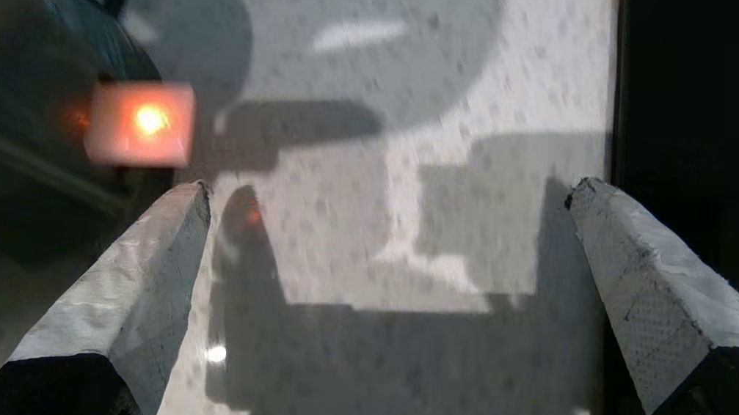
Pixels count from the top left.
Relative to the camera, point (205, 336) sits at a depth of 13.5 centimetres.
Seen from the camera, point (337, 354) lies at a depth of 13.1 centimetres.
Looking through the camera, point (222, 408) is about 12.9 centimetres away.
